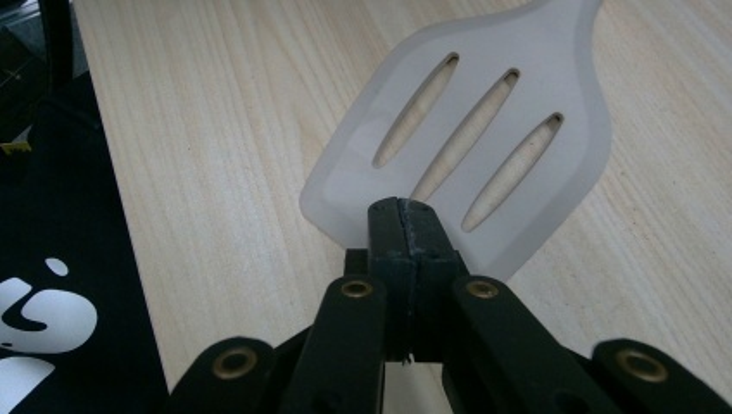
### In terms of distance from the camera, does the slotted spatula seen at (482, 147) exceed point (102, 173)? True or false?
false

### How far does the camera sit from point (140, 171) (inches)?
5 inches

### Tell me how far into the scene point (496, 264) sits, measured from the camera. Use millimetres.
111 millimetres

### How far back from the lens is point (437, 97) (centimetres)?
13 centimetres

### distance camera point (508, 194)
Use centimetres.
12 centimetres

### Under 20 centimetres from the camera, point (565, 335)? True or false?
true

